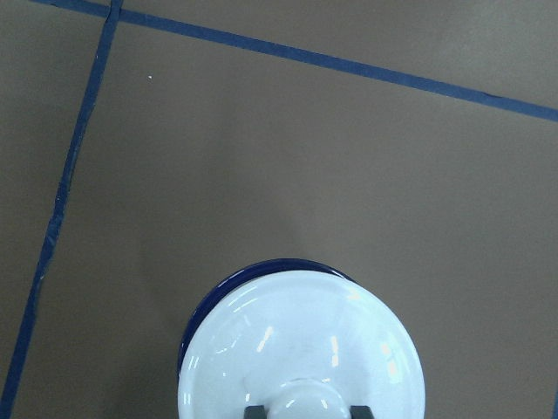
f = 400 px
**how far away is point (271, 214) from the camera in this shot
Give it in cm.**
30.6 cm

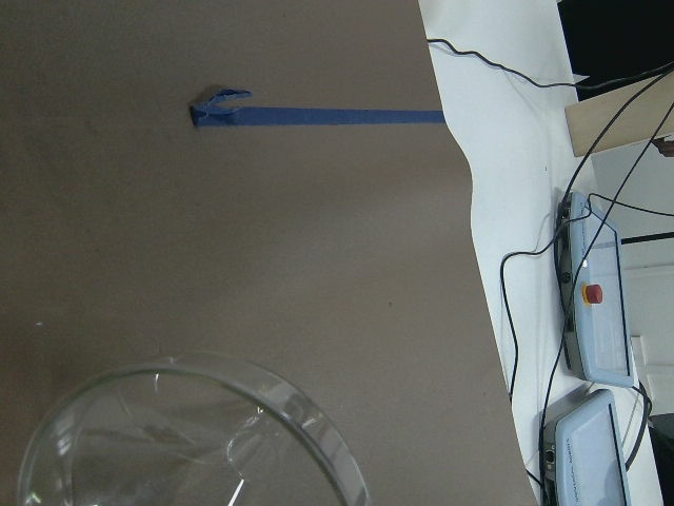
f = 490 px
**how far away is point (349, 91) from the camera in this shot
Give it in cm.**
30.5 cm

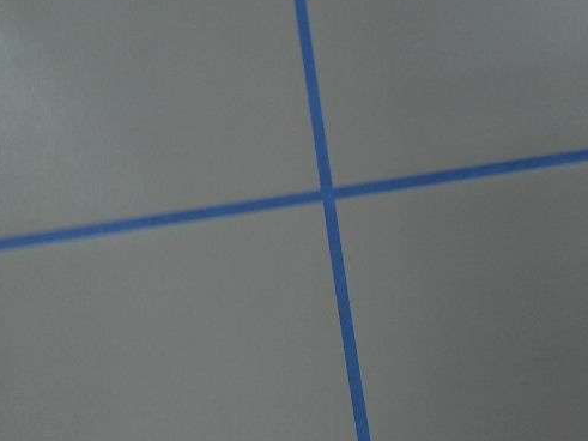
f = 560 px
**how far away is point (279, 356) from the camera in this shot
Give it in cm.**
43.9 cm

